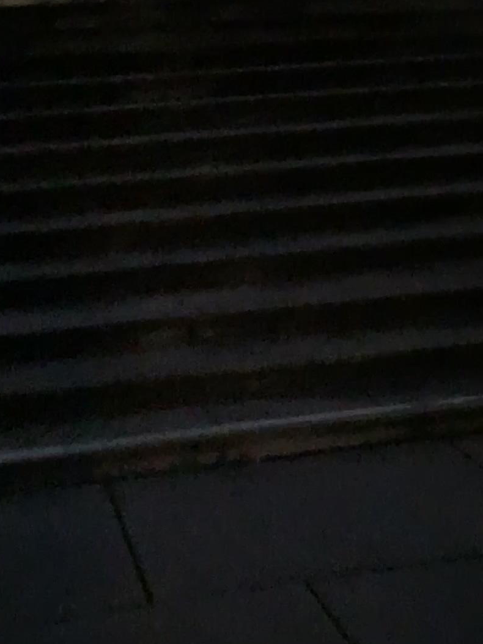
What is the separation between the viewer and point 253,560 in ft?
9.14

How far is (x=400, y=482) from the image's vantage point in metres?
3.35

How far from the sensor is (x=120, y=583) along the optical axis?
2.63 m

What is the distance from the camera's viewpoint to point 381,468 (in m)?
3.48

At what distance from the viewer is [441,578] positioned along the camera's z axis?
2.67 m

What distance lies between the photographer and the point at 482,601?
2553 mm

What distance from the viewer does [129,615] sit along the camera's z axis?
2.47 metres
